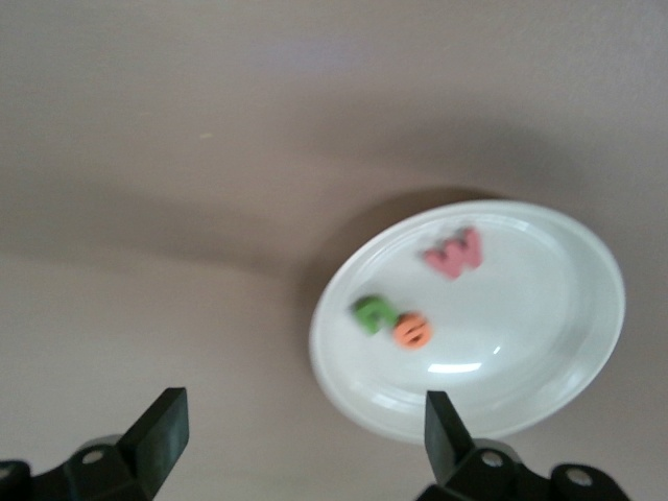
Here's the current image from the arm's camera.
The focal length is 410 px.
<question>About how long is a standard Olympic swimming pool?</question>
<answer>An Olympic swimming pool is 50 metres long.</answer>
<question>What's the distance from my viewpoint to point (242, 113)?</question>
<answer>21.9 cm</answer>
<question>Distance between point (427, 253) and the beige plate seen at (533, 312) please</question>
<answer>9.1 cm</answer>
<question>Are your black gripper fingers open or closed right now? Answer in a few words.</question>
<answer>Open, spread apart</answer>
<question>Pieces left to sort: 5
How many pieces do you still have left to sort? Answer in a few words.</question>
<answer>5 pieces</answer>
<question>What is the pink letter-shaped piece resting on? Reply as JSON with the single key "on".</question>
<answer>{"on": "white plate"}</answer>
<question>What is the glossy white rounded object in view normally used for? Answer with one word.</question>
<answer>Serving</answer>
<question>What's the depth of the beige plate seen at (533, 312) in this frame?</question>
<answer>27.4 cm</answer>
